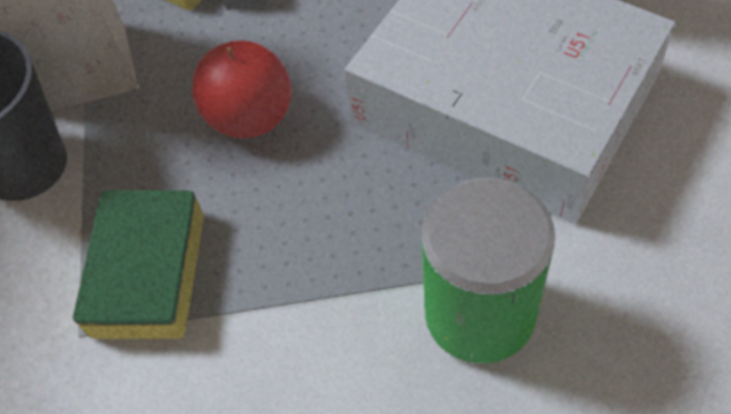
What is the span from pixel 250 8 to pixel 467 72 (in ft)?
0.722

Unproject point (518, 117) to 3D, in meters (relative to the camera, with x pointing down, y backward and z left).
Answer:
(-0.059, -0.556, -0.102)

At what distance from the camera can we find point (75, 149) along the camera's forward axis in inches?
25.52

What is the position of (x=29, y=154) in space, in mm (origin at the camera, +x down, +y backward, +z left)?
(-35, -590, 225)

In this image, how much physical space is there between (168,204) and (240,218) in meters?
0.051

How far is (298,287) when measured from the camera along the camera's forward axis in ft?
1.868

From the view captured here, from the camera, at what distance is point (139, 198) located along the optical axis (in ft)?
1.910

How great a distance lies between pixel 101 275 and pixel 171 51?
218mm

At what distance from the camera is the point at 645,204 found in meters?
0.585

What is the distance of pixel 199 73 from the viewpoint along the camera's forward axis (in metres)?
0.602

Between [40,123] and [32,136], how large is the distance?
1.0 cm

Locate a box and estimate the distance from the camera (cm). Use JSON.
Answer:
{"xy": [508, 73], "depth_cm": 57.7}

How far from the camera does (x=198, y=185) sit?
620 millimetres

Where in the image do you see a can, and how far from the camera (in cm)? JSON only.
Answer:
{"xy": [484, 268], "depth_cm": 44.3}

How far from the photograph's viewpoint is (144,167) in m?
0.632

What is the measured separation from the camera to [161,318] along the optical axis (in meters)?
0.532
